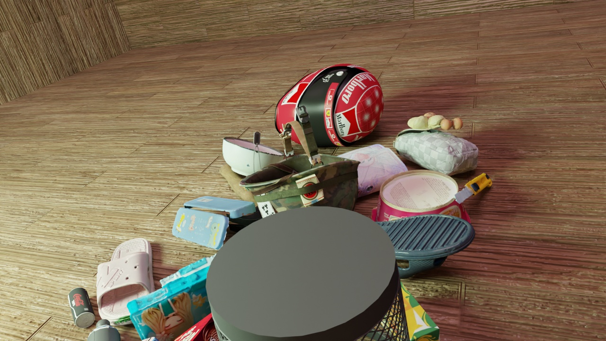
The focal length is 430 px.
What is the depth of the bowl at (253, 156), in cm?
106.4
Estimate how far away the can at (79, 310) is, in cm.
74.6
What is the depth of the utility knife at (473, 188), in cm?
79.9
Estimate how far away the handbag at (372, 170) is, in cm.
95.3
